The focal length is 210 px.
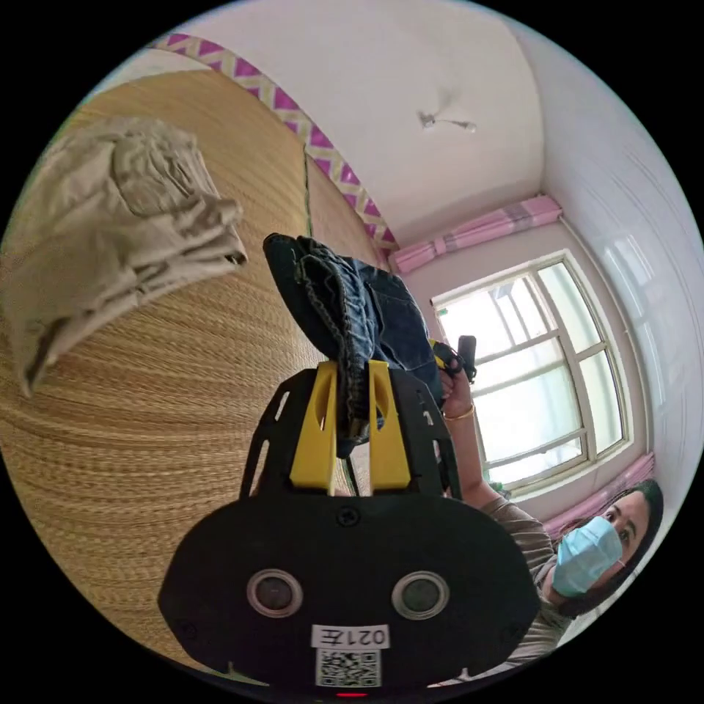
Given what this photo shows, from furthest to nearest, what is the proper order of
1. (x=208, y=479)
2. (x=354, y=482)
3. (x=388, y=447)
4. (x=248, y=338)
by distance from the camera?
1. (x=354, y=482)
2. (x=248, y=338)
3. (x=208, y=479)
4. (x=388, y=447)

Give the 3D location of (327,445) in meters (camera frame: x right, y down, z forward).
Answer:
(-0.010, 0.033, 0.073)

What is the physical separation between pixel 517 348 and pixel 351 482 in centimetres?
242.2

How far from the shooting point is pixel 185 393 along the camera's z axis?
0.223m

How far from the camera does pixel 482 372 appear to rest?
2.124m

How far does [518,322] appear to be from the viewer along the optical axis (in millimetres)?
2010

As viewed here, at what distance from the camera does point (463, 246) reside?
7.098 feet

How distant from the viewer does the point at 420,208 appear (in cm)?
203.5

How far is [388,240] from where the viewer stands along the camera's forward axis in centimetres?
246.8

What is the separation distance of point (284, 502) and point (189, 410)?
0.881 ft

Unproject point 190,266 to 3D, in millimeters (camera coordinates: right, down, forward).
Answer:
(-258, -144, 246)

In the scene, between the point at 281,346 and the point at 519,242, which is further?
the point at 519,242

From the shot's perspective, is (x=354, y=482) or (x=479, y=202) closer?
(x=354, y=482)

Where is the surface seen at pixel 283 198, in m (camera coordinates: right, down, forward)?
(-0.269, -0.609, 0.624)

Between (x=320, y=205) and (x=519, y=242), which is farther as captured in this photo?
(x=519, y=242)

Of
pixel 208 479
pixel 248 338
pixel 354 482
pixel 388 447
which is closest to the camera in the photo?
pixel 388 447

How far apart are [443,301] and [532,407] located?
1655 millimetres

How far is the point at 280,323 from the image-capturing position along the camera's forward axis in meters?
0.439

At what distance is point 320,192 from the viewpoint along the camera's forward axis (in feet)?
3.555

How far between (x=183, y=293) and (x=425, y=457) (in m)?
0.371

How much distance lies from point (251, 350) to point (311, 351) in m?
0.179

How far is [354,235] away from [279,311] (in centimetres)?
133.5

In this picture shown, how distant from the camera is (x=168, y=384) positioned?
8.05 inches
